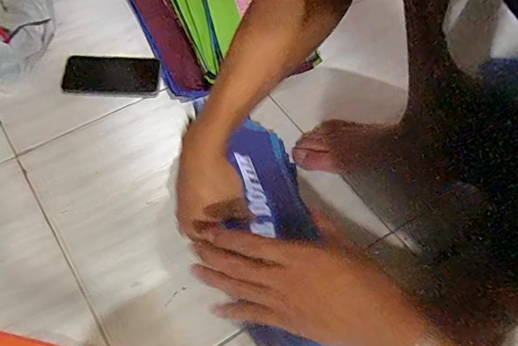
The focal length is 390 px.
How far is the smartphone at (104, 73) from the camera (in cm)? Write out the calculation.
Edges: (62, 74), (160, 78)
Actual span parallel to the image plane ≈ 16.5 cm
Span in pixels = √((160 − 62)² + (78 − 74)²) = 98 px
Depth = focal length × actual span / span in pixels = 390 × 16.5 / 98 = 65.7 cm
